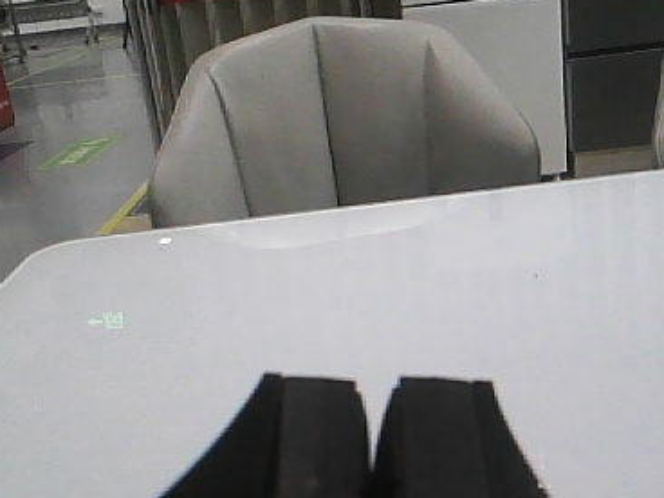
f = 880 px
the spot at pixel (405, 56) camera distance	1.16 m.
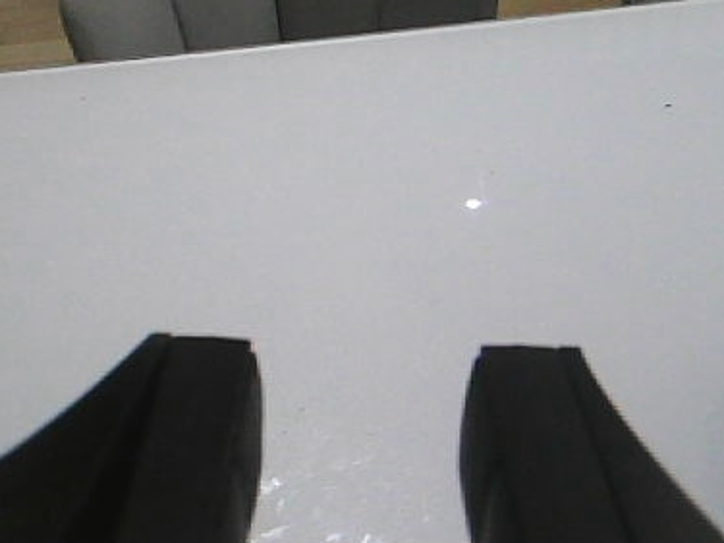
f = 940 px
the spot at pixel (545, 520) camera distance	0.08 m.
